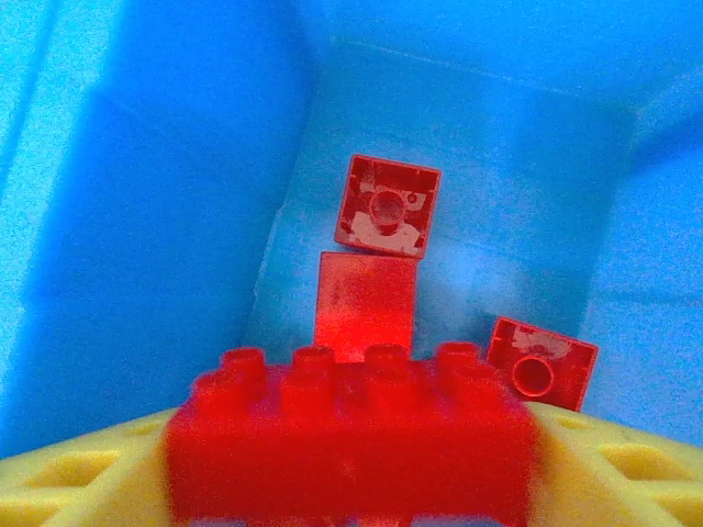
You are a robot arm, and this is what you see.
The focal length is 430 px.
If you cut the photo in half but wanted to keep the part of the blue bin at x=143, y=197, which half would you keep, left or right? -> left
To set a cup down right next to the blue bin at x=143, y=197, which side of the image should it go on, right or left? -> left
